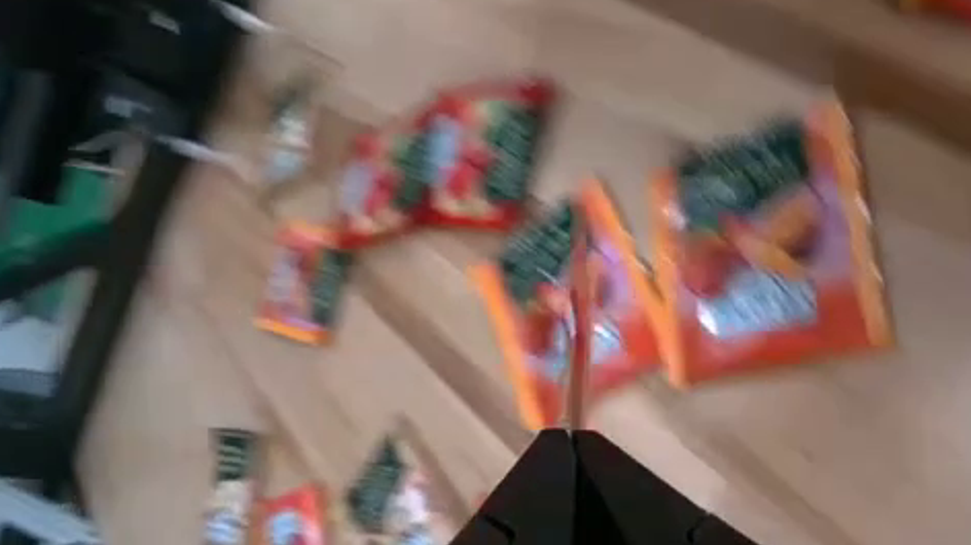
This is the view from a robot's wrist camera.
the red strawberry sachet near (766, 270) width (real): 6.5 cm
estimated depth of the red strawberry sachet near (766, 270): 20.1 cm
